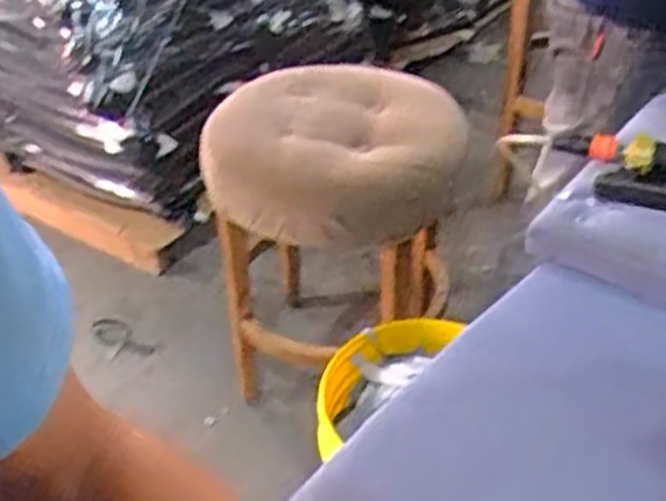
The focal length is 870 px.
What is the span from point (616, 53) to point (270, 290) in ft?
3.704

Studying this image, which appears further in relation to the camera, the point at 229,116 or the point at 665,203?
the point at 229,116

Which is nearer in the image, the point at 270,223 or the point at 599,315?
the point at 599,315

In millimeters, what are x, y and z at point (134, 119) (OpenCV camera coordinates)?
(-459, -303, 2011)

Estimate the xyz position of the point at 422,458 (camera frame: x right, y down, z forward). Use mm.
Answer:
(79, 183, 763)

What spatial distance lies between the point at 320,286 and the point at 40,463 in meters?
1.707

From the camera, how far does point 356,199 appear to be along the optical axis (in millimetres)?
1327

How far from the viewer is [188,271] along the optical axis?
2.114 meters

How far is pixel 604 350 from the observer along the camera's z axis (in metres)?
0.835

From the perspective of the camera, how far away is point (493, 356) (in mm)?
840

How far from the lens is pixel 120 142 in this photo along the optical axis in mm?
2038

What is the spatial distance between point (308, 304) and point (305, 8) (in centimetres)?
88.9

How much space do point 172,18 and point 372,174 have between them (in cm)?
93.4

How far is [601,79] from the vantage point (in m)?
1.218

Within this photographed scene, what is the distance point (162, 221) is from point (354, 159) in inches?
33.35

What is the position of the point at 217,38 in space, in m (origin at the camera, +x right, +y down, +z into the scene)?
(-0.291, -0.532, 2.192)

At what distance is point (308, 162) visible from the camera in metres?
1.418

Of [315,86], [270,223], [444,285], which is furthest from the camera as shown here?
[444,285]

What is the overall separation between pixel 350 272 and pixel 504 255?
1.890ft

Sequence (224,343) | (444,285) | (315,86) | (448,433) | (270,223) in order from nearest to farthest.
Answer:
(448,433), (270,223), (315,86), (444,285), (224,343)

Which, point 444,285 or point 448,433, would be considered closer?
point 448,433

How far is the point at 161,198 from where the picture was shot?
2.116m

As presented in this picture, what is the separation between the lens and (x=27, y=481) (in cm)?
36.3
